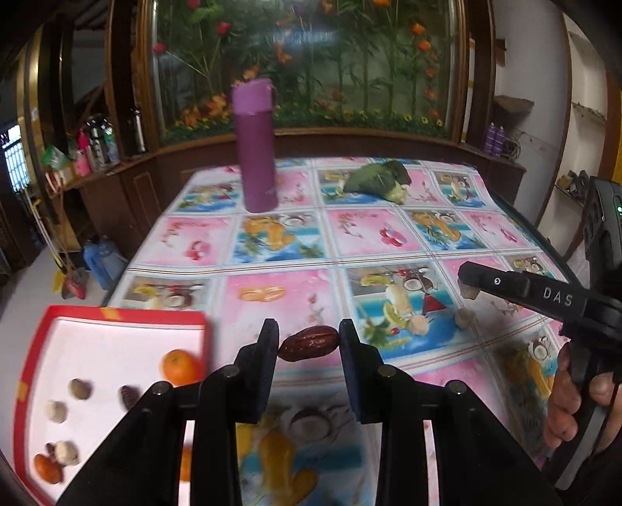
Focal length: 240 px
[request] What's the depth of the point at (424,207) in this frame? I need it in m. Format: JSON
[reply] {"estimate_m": 0.429}
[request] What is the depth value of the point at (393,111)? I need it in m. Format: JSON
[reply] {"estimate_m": 1.104}
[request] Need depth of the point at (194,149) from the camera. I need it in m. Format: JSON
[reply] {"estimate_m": 1.074}
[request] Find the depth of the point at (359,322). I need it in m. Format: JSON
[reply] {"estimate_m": 0.236}
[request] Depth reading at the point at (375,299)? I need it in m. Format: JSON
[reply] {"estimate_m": 0.257}
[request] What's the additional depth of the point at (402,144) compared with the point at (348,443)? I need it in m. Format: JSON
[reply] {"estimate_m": 0.985}
